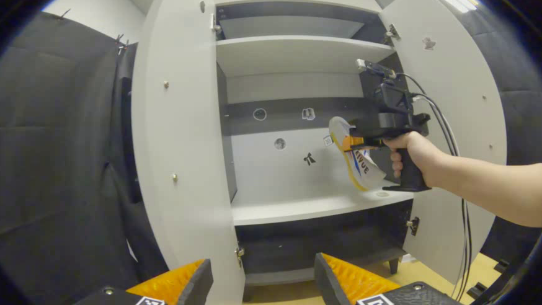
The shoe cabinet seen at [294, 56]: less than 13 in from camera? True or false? False.
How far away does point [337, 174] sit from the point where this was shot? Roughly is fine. About 68 cm.
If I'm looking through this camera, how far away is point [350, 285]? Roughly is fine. About 9 cm.
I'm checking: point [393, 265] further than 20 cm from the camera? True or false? True.
